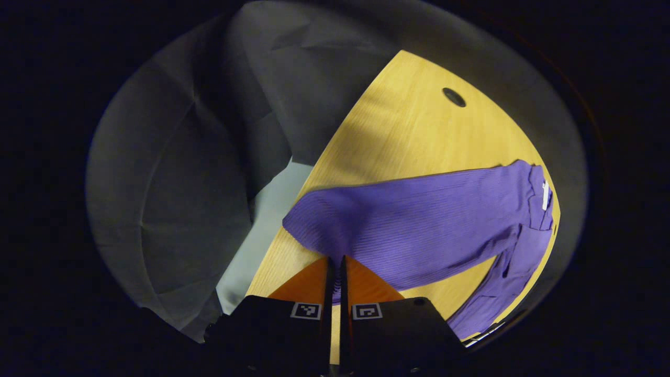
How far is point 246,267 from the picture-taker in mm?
663

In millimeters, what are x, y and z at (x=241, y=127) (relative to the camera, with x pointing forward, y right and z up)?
(448, -308, 239)

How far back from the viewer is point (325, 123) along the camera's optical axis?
0.531 metres

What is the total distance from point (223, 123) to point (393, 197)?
467 mm

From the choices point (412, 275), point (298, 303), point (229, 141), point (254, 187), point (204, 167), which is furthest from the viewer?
point (254, 187)

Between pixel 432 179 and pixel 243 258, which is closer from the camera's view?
pixel 432 179

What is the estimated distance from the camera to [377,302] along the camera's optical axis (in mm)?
65

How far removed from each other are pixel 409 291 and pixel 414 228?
3.34 inches

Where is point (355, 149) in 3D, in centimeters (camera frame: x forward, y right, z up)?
(18.1, 2.2, 5.4)

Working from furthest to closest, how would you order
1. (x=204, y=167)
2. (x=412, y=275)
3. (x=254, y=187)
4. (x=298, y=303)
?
1. (x=254, y=187)
2. (x=204, y=167)
3. (x=412, y=275)
4. (x=298, y=303)

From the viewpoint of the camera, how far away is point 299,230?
0.484 feet

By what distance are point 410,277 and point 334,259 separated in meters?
0.087

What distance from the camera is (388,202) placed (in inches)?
6.27

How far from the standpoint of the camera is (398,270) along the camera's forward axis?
0.145 metres

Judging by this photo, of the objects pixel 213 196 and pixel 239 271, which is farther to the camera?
pixel 239 271

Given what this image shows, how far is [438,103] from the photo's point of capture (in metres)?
0.208

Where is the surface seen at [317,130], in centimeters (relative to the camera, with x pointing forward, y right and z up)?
(55.7, -6.1, 25.0)

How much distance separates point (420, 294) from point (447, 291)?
0.053 m

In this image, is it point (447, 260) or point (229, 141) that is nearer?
point (447, 260)

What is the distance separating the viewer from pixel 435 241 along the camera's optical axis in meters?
0.152

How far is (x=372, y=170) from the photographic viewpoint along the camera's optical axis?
0.177 m

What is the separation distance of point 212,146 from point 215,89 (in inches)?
7.77

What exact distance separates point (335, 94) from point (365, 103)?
33.6 centimetres
